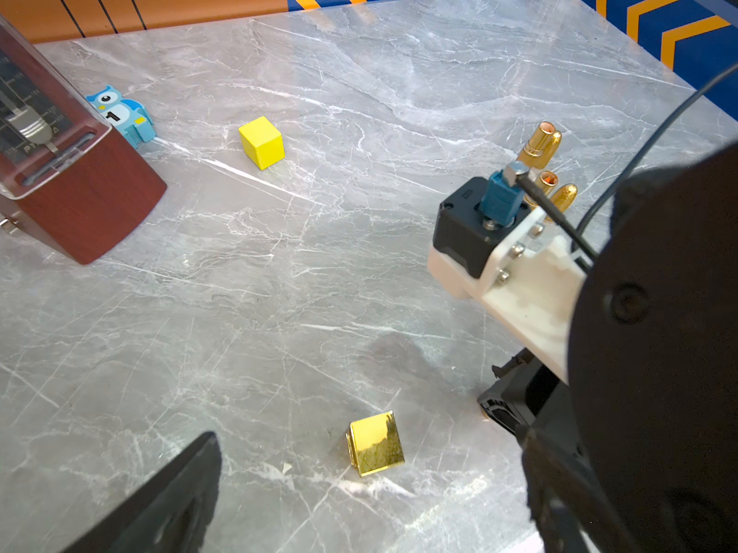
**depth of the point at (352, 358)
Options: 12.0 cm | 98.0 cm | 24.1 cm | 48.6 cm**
24.1 cm

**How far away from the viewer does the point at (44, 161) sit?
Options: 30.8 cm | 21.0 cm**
21.0 cm

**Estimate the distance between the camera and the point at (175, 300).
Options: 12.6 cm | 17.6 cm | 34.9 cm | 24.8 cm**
24.8 cm

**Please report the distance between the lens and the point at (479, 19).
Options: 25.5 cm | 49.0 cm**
49.0 cm

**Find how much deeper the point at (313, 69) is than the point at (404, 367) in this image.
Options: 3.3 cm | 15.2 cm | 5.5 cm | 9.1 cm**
15.2 cm

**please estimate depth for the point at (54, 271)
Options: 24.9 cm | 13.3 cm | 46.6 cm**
24.9 cm

